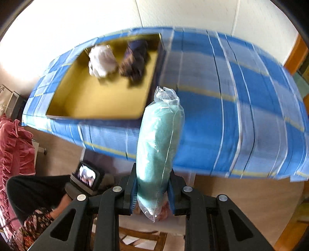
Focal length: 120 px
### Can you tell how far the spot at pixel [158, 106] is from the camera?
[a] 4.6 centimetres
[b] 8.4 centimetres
[b]

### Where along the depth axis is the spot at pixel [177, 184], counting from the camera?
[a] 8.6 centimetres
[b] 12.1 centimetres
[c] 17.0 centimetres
[a]

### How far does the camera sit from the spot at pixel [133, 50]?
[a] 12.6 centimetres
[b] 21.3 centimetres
[b]

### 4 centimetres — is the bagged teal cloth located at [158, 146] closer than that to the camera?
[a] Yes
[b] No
[b]

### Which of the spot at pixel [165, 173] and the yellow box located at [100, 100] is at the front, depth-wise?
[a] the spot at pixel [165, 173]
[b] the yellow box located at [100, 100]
[a]

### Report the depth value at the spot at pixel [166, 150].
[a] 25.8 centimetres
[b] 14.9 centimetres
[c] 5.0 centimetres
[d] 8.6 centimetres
[d]

